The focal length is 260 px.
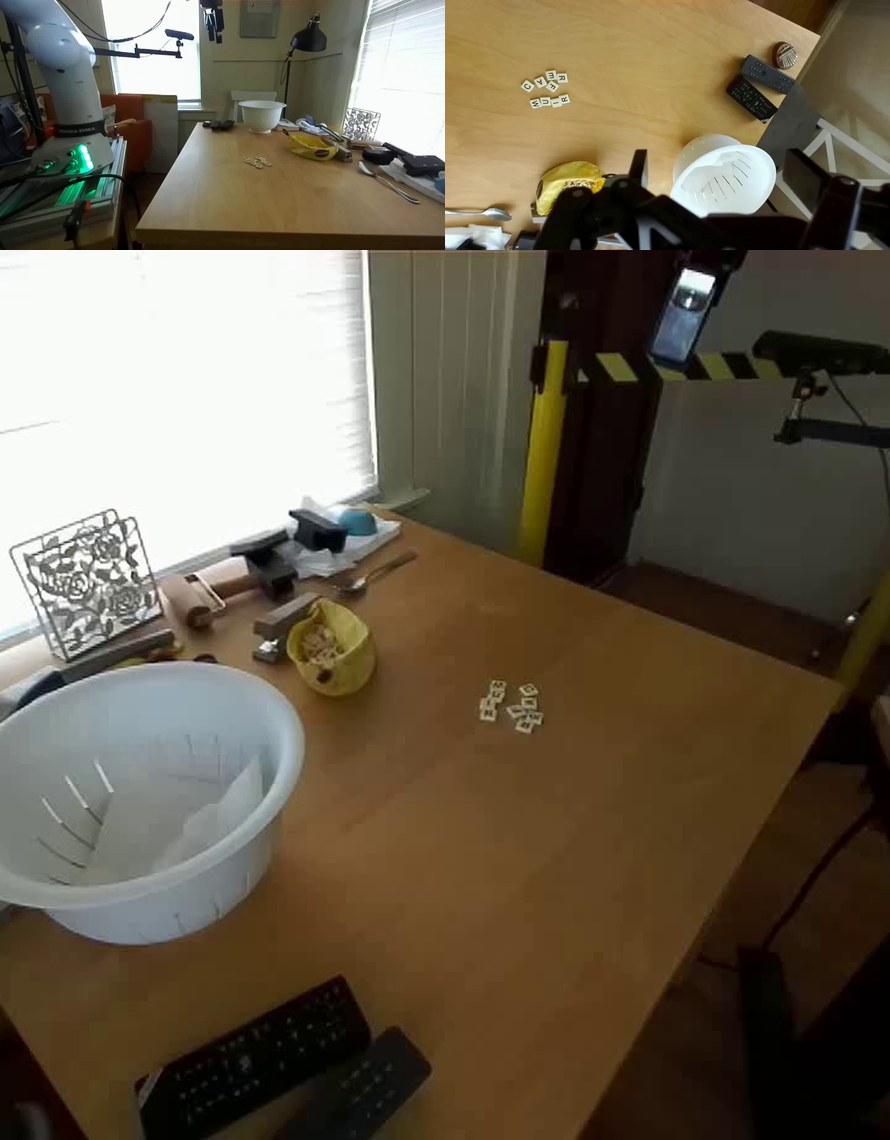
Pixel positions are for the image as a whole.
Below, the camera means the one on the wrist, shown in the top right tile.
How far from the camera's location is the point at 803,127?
175.9cm

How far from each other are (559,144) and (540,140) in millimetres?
41

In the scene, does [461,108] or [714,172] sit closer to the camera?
[461,108]

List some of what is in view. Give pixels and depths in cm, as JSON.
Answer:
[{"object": "small thumb piano", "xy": [785, 56], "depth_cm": 59.7}, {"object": "white slotted bowl", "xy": [743, 194], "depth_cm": 67.3}, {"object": "yellow pouch", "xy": [565, 170], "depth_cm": 60.9}]

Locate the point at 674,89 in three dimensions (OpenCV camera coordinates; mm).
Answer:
(11, -89, 605)

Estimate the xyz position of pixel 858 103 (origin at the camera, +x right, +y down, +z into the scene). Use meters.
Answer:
(1.097, -0.137, 1.478)

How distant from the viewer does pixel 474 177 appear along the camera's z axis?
1.962 ft

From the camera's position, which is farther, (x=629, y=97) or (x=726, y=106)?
(x=726, y=106)

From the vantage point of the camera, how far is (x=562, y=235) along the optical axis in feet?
0.276

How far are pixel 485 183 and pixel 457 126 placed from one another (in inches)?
6.30

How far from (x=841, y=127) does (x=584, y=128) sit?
160.3cm

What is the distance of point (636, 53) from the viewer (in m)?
0.543

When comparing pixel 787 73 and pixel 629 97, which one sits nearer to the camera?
pixel 629 97

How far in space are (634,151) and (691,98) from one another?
205 millimetres

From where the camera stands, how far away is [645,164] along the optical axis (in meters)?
0.140

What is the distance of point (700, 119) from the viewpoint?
2.182 feet

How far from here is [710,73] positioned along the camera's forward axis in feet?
1.984

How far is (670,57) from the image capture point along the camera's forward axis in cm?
56.4
